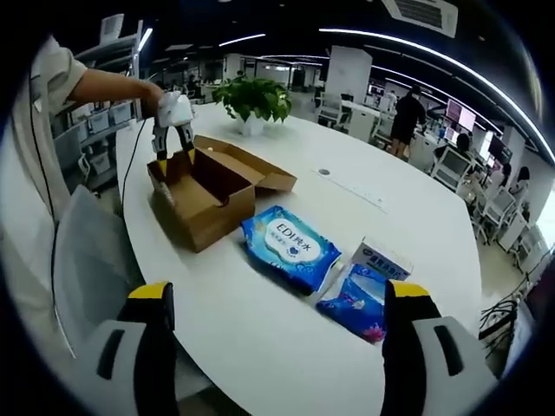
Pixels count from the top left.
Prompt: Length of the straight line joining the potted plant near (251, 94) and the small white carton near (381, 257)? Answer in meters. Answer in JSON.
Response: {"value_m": 0.76}

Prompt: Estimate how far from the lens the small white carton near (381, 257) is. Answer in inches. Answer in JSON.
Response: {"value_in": 11}

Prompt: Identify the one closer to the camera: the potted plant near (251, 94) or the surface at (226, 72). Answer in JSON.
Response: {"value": "potted plant near (251, 94)"}

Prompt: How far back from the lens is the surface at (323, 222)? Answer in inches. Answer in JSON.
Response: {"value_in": 17}

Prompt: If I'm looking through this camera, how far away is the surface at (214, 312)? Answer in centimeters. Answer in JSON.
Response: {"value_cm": 24}

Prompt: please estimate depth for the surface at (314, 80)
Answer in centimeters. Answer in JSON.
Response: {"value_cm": 483}

